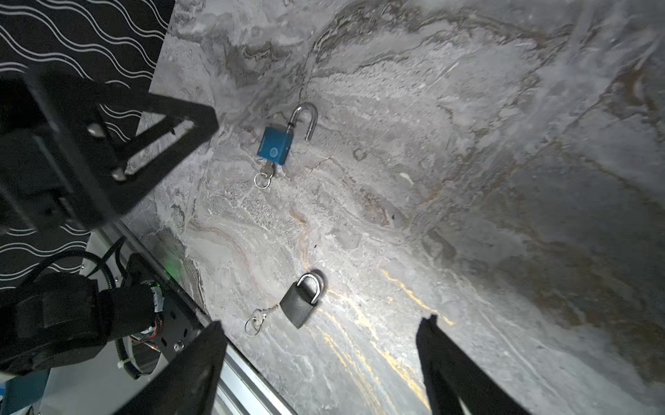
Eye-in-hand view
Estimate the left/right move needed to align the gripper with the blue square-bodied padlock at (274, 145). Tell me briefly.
5.1 centimeters to the left.

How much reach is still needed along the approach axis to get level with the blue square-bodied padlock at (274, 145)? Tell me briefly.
20.4 centimeters ahead.

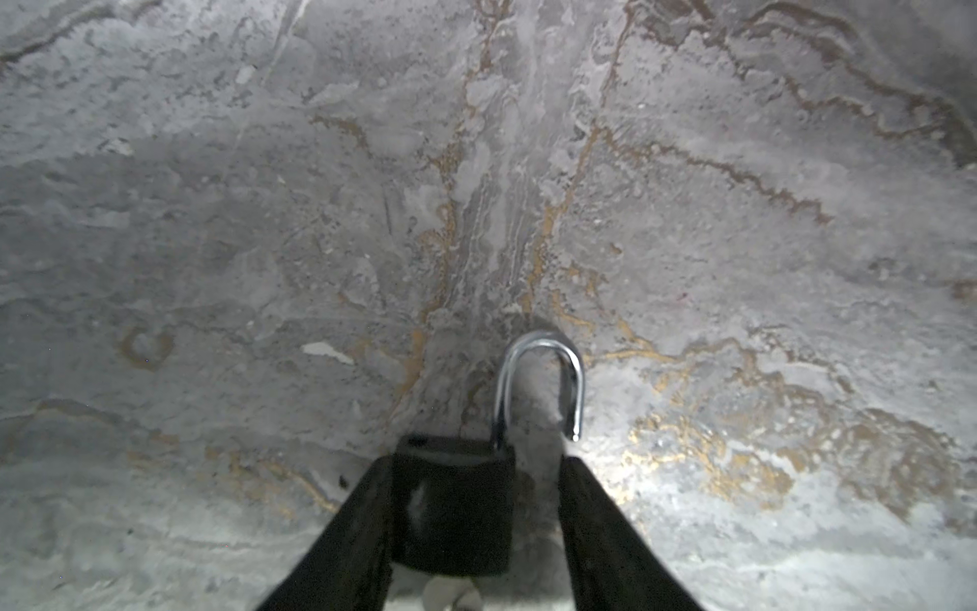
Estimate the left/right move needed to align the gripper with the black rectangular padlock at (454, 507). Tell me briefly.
0.6 centimeters to the left.

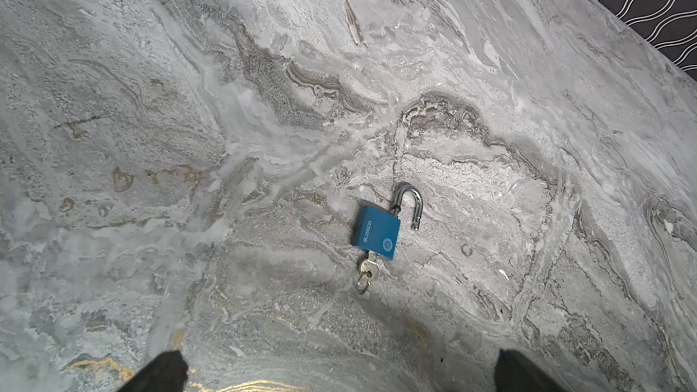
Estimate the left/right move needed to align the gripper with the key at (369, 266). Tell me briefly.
2.6 centimeters to the right.

